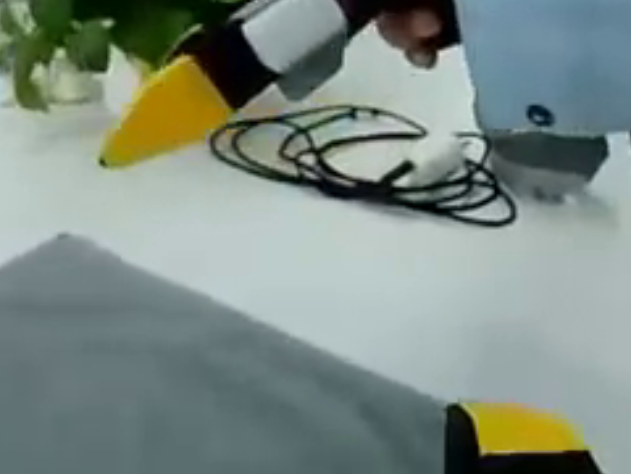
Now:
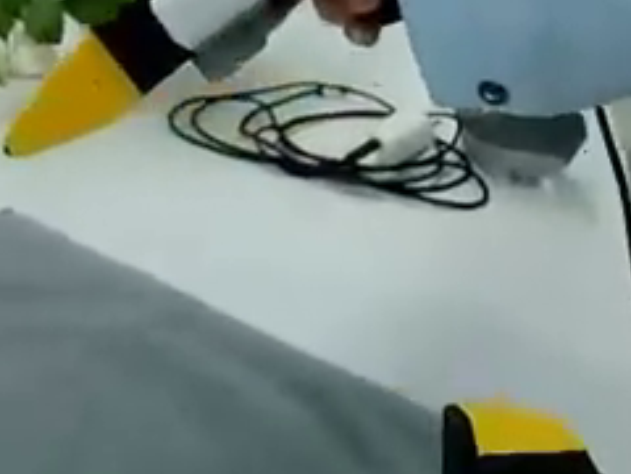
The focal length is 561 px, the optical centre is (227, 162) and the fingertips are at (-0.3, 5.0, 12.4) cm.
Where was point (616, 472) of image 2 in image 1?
out of view
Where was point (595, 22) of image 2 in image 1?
out of view
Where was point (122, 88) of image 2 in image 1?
[216, 108]
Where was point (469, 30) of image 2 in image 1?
[519, 56]
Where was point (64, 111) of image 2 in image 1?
[151, 130]
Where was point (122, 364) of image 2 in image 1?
[182, 380]
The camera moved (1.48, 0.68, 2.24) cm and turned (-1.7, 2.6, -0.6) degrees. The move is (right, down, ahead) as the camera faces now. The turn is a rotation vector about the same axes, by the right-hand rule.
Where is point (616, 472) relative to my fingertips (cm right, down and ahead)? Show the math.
In image 1: out of view, so can't triangulate
Estimated depth ~ 18.7 cm
Right of the camera ~ 18.6 cm
Down from the camera ~ 14.8 cm
From the fingertips = (right, down, depth) - fingertips = (18.6, 14.8, 18.7) - (-0.3, 5.0, 12.4) = (18.9, 9.8, 6.3) cm
Between the fingers? no
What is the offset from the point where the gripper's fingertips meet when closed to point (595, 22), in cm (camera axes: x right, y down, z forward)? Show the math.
In image 1: out of view, so can't triangulate
Estimated depth ~ 14.4 cm
Right of the camera ~ 11.6 cm
Down from the camera ~ -4.4 cm
From the fingertips = (right, down, depth) - fingertips = (11.6, -4.4, 14.4) - (-0.3, 5.0, 12.4) = (11.9, -9.4, 2.0) cm
Between the fingers? no
